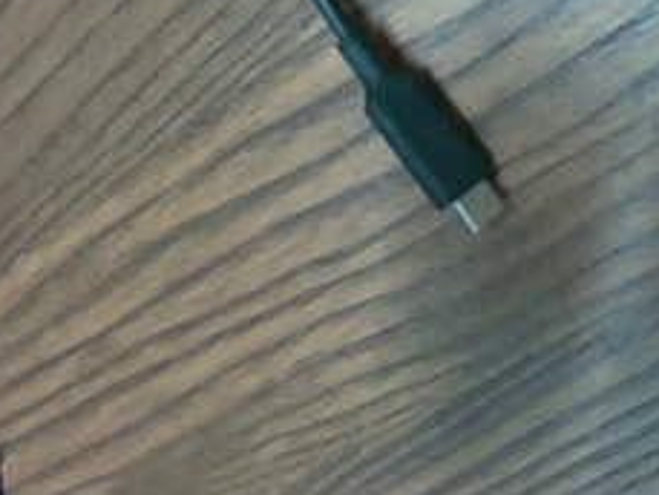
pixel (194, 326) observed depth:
208 mm
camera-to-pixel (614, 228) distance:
157 mm
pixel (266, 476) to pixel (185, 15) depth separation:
28 mm
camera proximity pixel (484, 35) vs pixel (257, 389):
pixel (484, 35)
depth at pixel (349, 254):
184 mm
